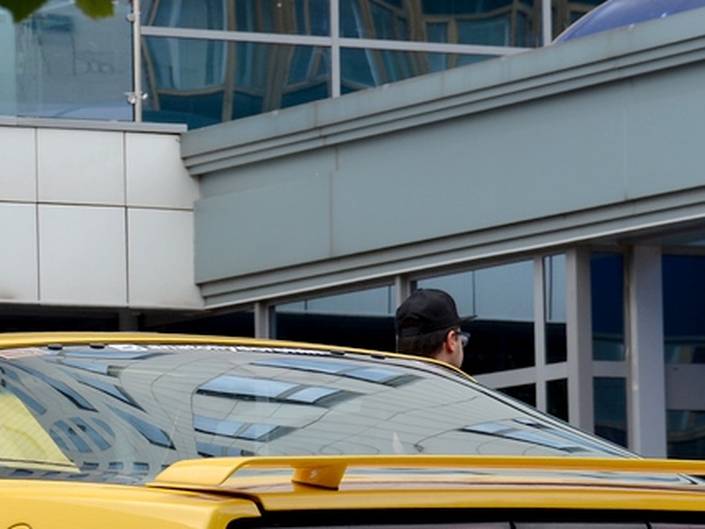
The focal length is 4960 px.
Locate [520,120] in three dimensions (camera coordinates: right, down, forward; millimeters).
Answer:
(1037, -891, 30881)

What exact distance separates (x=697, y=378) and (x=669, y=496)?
22124 mm

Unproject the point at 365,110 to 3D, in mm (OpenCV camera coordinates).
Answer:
(85, -1009, 32669)

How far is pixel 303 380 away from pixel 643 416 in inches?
785

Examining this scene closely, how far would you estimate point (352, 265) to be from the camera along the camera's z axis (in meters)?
33.5

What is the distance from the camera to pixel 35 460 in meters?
10.2

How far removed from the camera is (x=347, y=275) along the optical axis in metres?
33.6

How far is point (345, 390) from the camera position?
11.1 metres

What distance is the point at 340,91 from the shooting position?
137 feet

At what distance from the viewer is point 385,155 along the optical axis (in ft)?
107

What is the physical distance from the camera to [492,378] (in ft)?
107

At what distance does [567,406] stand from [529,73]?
7.49ft

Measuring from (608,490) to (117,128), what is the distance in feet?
85.6

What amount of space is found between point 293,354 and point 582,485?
6.19ft

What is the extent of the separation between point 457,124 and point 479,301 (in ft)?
4.25

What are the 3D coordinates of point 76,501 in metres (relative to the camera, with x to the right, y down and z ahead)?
(-0.53, 0.46, 9.50)

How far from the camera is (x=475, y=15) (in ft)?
141

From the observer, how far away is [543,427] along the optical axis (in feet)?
37.0
